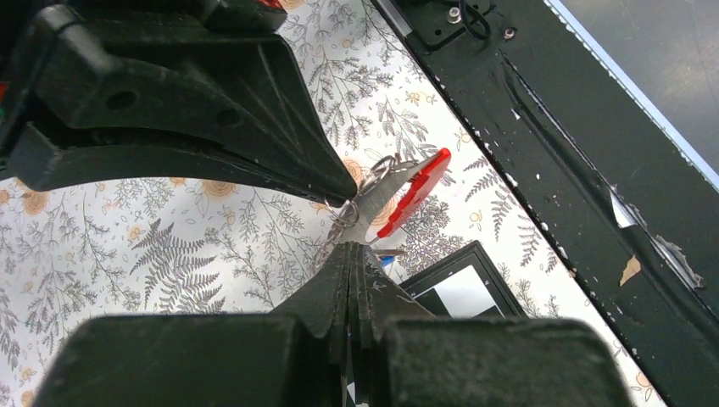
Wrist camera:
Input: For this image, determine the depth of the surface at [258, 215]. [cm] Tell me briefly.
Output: Approximately 37.4 centimeters.
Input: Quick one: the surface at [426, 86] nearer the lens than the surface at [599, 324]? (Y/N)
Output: N
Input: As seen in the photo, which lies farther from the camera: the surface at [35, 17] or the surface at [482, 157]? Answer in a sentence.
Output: The farther one is the surface at [482, 157].
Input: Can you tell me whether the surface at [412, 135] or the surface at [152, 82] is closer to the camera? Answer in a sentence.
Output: The surface at [152, 82] is closest.
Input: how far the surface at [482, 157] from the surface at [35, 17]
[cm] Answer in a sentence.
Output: I get 30.9 centimeters.
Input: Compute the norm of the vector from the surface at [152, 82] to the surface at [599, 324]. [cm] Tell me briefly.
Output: roughly 33.5 centimeters
